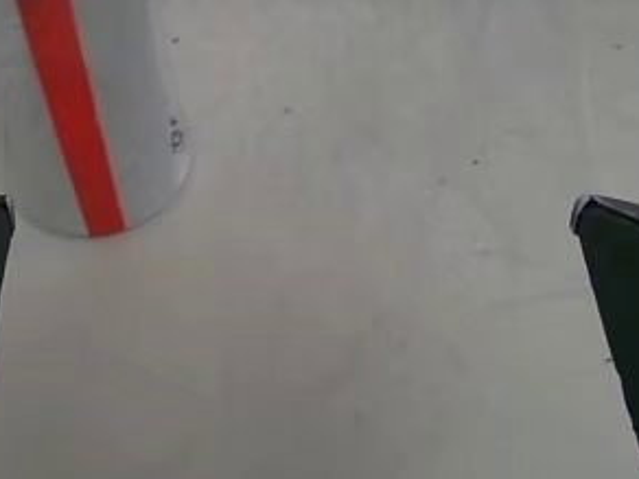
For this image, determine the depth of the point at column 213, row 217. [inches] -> 8.4 inches
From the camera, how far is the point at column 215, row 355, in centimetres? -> 19.3 centimetres
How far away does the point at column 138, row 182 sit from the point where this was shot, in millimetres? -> 197 millimetres
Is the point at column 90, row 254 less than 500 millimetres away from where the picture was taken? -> yes
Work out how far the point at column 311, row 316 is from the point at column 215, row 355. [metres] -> 0.024 metres
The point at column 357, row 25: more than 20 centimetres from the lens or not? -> yes
